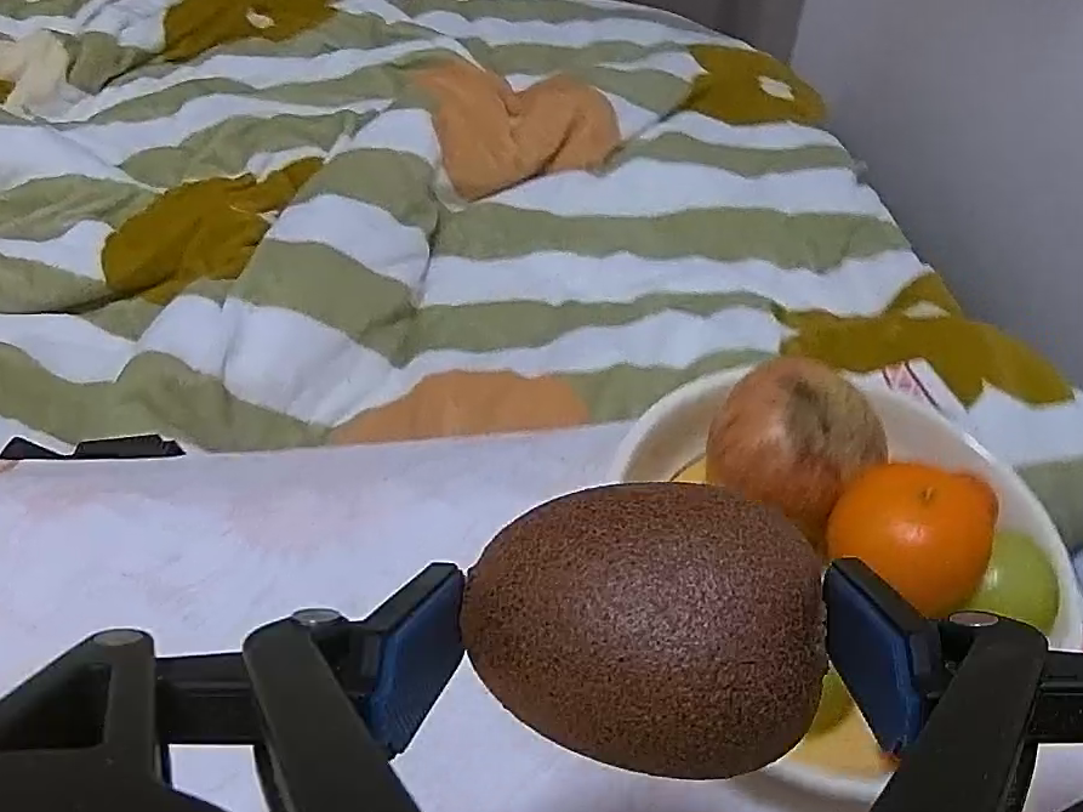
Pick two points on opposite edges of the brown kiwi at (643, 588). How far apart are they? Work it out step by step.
Physical size ≈ 4.8 cm
Endpoints: (643, 483), (643, 771)
Apparent size = 771 - 483 = 288 px
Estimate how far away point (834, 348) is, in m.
0.655
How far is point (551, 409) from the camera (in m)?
0.593
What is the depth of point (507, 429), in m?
0.572
